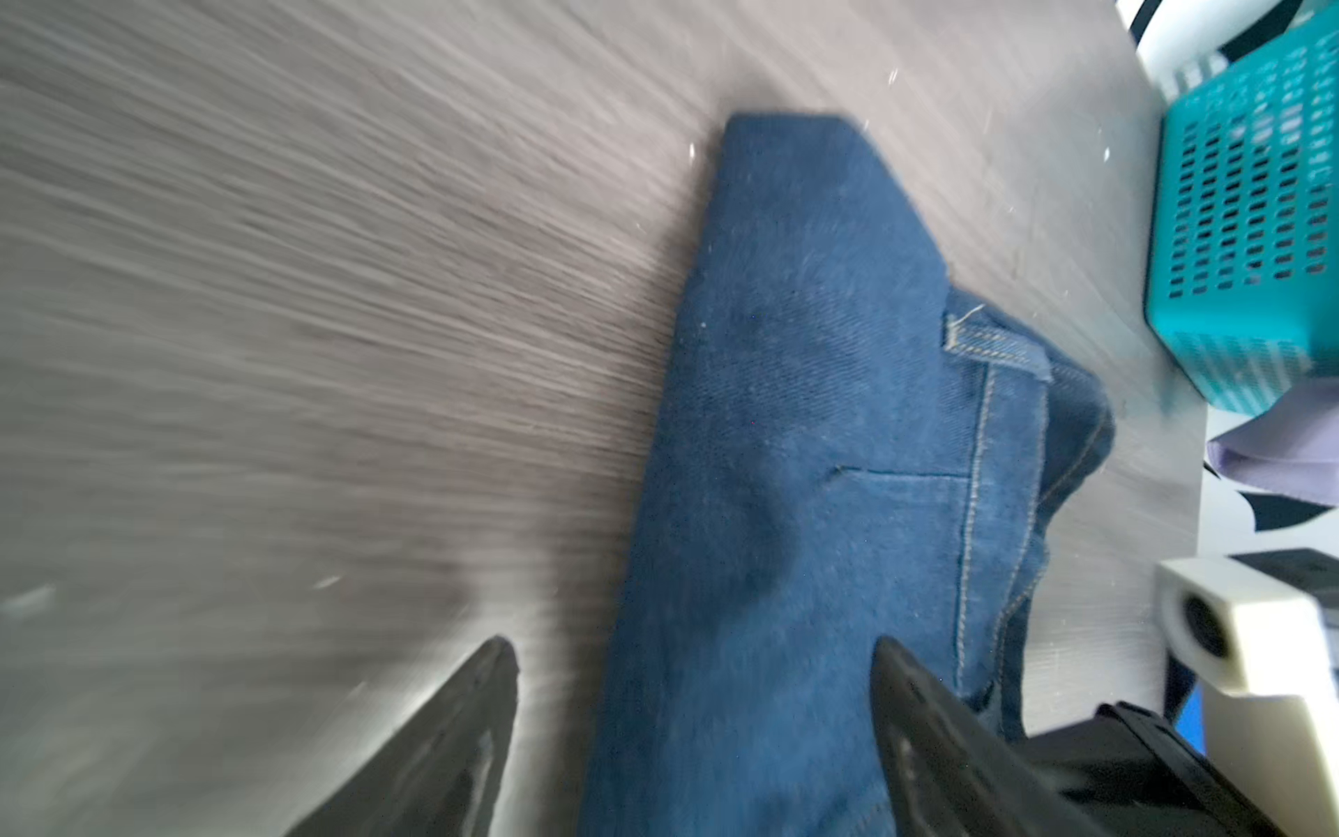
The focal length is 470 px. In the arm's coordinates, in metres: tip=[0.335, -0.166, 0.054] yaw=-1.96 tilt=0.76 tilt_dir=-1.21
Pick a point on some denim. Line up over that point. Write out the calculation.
Denim: pixel (881, 434)
Going straight down, the gripper lands at: (636, 637)
Gap right in the picture ≈ 0.070 m
Gap up in the picture ≈ 0.044 m
Picture right, in the arm's axes = (cos(yaw), sin(yaw)) = (cos(-1.96), sin(-1.96)) = (-0.379, -0.925)
Picture up, in the arm's axes = (-sin(yaw), cos(yaw)) = (0.925, -0.379)
Move = gap right × picture right + gap up × picture up = 0.070 × (-0.379, -0.925) + 0.044 × (0.925, -0.379) = (0.014, -0.081) m
New position = tip + move = (0.335, -0.166) + (0.014, -0.081) = (0.349, -0.247) m
Length of the move = √(0.014² + (-0.081)²) = 0.082 m
Already lined up (within 0.02 m)? 0.082 ≥ 0.02, so no
